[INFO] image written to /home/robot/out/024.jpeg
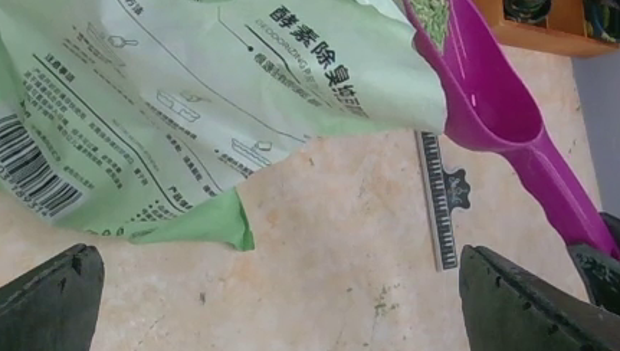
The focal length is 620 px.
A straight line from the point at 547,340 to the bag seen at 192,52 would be 21.7 cm long.
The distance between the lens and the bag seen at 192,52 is 27.9 cm.
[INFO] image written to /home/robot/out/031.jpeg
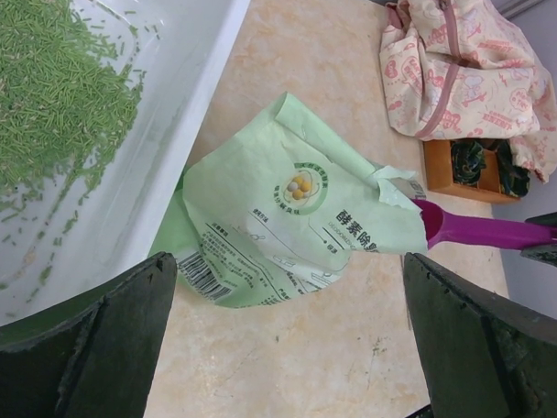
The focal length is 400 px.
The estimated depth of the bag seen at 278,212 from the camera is 32.9 cm.
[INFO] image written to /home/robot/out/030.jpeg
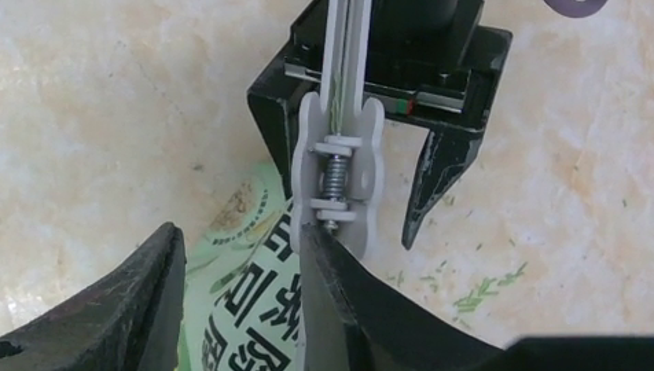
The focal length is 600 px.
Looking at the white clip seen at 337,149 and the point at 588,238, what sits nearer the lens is the white clip seen at 337,149.
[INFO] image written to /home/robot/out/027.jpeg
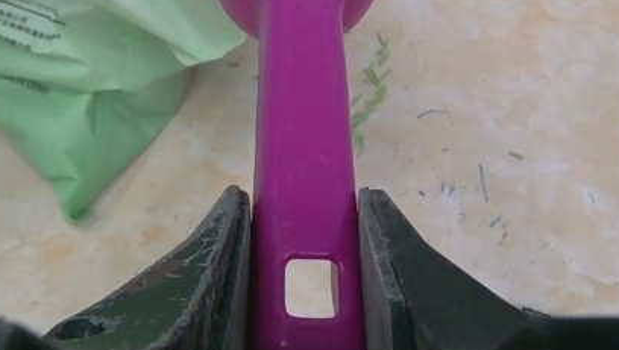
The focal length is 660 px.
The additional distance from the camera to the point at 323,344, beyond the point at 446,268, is 2.4 cm.
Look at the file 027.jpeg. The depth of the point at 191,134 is 38.4 cm.
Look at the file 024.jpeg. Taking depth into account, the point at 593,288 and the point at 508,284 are 31.5 cm apart.
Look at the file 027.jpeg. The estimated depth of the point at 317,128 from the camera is 14.9 cm.
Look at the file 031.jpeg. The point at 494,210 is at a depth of 85.3 cm.
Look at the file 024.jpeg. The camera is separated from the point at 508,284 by 11.9 cm.
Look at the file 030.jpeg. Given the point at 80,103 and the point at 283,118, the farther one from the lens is the point at 80,103.
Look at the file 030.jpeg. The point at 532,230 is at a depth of 48.3 cm.
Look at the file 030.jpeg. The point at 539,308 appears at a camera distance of 49.8 cm.
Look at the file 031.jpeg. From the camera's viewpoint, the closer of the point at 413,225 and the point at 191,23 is the point at 413,225.
